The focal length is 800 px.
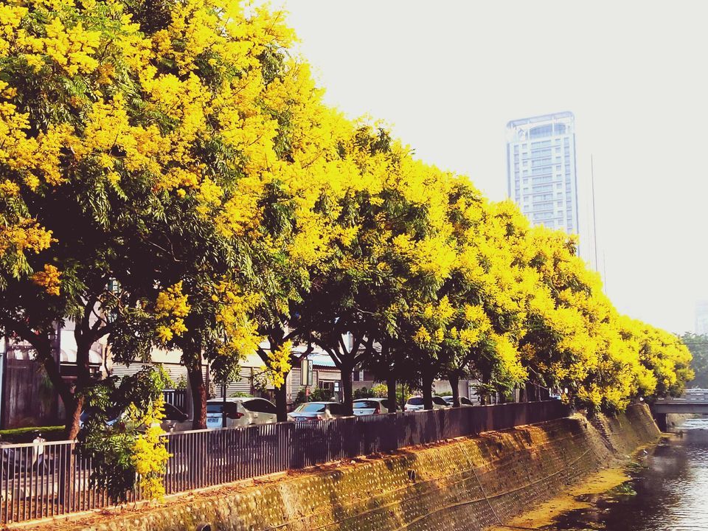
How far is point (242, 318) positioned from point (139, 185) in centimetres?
350

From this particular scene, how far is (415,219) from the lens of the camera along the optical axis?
24003mm

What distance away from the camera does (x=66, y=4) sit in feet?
38.3

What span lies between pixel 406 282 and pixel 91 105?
13426 millimetres

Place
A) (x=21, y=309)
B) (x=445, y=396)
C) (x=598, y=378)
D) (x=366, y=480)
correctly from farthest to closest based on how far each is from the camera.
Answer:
(x=445, y=396) > (x=598, y=378) > (x=366, y=480) > (x=21, y=309)

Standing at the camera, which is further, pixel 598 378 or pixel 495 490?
pixel 598 378

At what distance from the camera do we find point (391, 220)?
23935mm

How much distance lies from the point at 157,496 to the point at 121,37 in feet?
24.6

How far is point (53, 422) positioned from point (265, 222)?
21.1m

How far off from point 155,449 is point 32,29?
268 inches

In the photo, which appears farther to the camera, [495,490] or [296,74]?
[495,490]

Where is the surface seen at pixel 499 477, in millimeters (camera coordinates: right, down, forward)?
(5863, 8554, 32536)

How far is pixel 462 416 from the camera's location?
33.7 m

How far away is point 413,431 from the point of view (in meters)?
28.1

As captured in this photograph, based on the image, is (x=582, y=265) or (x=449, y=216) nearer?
(x=449, y=216)

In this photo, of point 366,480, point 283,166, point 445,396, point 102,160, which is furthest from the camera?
point 445,396

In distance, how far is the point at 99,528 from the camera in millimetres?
12871

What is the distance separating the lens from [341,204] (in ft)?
71.8

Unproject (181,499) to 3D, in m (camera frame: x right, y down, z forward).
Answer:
(-3.46, 4.71, 15.87)

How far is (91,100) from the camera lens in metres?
11.8

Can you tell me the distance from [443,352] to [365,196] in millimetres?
6551

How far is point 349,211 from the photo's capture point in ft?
71.4

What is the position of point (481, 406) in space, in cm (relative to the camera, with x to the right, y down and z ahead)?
(578, 639, 3647)
